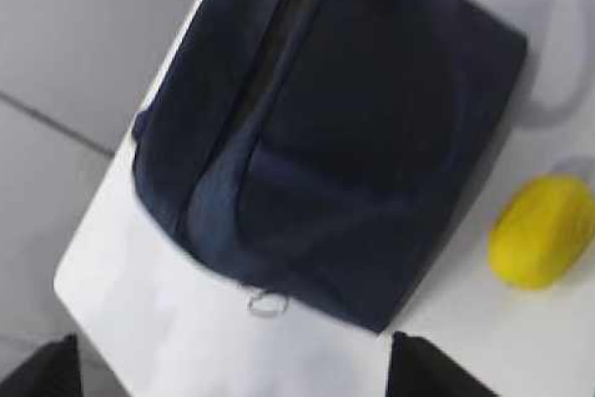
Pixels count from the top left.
The forward distance from the fingertips along the gripper's axis to the bag at <333, 146> is 23.2 cm.
From the viewpoint of this photo, the lemon at <543, 230> is 32.7 cm away.
Relative to the gripper, the lemon at <543, 230> is on the right.
Taken left-right from the claw, the bag at <333, 146> is located 6.2 cm to the right.
